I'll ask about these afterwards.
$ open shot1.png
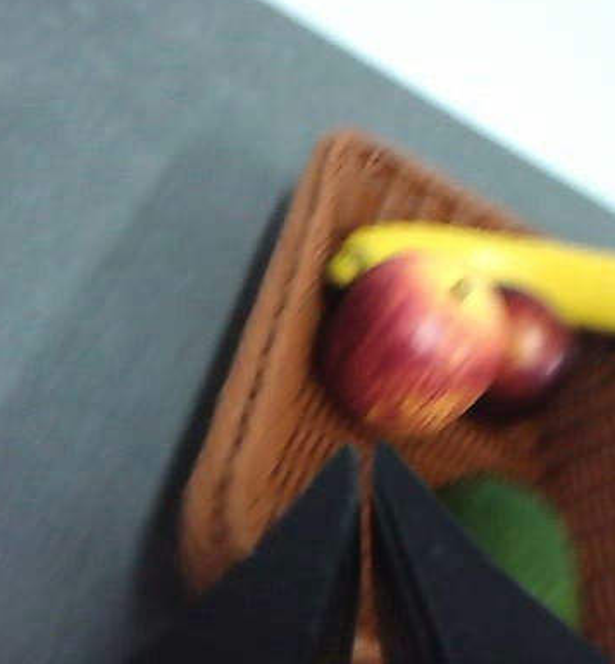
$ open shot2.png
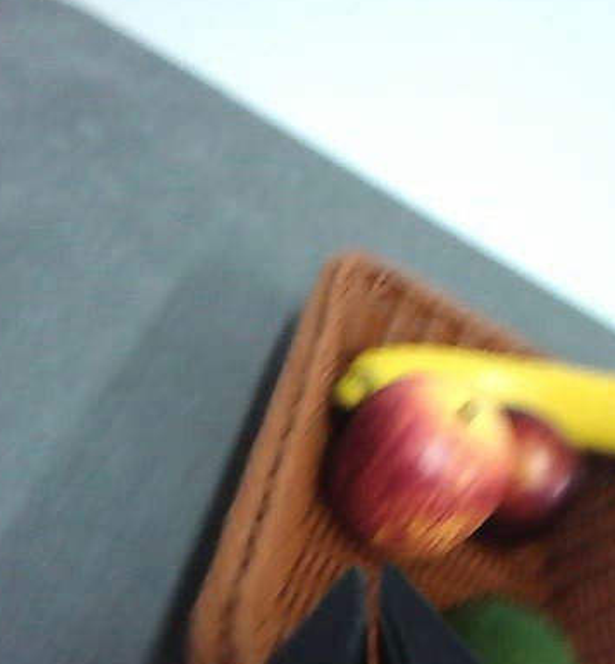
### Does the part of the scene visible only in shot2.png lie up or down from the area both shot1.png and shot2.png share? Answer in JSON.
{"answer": "up"}

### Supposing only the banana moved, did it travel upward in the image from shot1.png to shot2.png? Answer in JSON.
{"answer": "no"}

